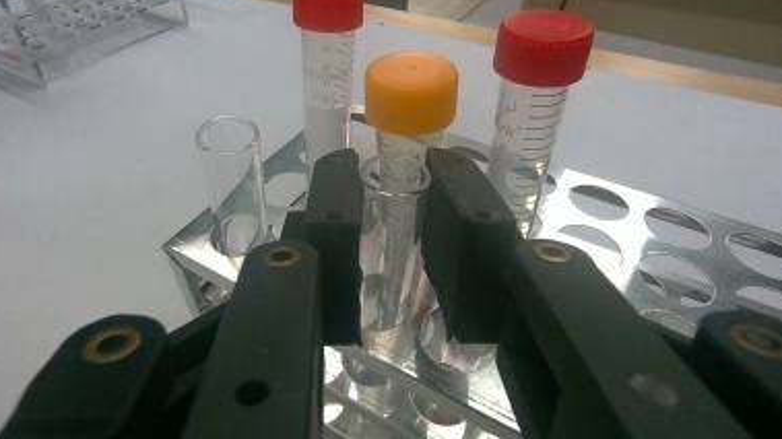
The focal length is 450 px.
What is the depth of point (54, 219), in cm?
24.3
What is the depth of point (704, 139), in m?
0.308
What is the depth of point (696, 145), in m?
0.302
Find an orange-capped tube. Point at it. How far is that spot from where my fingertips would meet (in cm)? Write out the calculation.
Where the fingertips would meet: pixel (394, 217), depth ≈ 11.2 cm
Orange-capped tube: pixel (411, 95), depth ≈ 9.3 cm
Ahead = object depth - fingertip depth = 9.3 - 11.2 = -1.9 cm
Right of the fingertips ≈ 0.2 cm
Down from the fingertips ≈ -2.6 cm
Total distance = √(ahead² + right² + down²) = √((-1.9)² + 0.2² + (-2.6)²) = 3.2 cm
